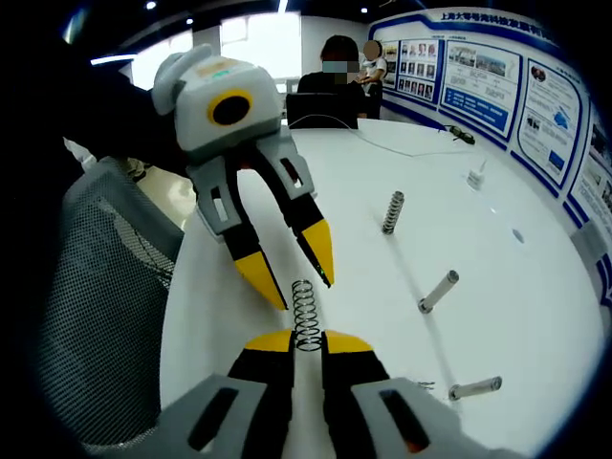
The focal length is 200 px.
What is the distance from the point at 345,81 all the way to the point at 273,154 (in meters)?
1.00

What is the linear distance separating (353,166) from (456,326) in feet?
1.07

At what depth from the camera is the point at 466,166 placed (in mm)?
438

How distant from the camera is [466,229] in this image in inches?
9.86

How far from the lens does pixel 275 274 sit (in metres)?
0.20

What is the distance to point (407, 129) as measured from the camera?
63.7cm

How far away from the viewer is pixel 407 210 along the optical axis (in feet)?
0.91

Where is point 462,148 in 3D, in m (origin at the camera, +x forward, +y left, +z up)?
(0.574, -0.609, 0.350)

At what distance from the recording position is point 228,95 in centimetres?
8.3

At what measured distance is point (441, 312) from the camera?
16.6cm

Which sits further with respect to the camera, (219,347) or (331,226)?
(331,226)

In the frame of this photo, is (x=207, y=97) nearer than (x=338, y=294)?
Yes

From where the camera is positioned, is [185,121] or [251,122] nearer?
[185,121]

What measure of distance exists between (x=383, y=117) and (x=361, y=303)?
14.131ft

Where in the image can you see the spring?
[306,314]

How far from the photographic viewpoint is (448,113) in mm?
1768

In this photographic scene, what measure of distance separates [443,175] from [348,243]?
33.3 centimetres

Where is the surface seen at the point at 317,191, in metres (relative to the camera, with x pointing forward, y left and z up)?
(0.310, -0.014, 0.070)
